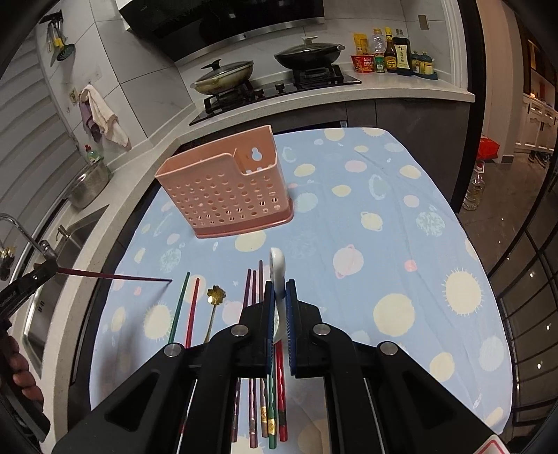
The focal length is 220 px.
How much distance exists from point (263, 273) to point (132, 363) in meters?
0.269

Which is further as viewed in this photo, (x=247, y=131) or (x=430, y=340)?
(x=247, y=131)

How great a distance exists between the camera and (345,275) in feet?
0.874

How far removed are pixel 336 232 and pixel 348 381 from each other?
0.912 feet

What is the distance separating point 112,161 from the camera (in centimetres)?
80.3

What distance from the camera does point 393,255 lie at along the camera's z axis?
10.43 inches

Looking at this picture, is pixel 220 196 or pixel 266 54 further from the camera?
pixel 266 54

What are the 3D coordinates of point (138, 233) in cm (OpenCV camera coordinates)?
(-35.1, -0.3, 45.5)

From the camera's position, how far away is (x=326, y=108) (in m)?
0.690

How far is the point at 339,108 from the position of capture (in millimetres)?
684

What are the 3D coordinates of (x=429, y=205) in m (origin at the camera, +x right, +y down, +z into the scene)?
(0.252, -0.050, 0.300)

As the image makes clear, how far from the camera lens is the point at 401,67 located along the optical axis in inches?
28.00

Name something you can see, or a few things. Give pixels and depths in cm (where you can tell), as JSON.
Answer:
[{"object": "blue spotted tablecloth", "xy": [383, 227], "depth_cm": 29.8}, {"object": "gold flower spoon", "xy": [214, 304], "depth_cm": 28.6}, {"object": "dark railing", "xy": [523, 279]}, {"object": "white ceramic spoon", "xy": [278, 269]}, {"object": "green chopstick", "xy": [179, 307], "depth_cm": 29.3}]

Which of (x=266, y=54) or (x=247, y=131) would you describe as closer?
(x=247, y=131)

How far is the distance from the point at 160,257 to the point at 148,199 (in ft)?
1.058

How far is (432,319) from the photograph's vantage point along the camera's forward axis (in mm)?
194

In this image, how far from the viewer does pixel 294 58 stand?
70.5 centimetres

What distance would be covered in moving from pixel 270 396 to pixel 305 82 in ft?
3.485
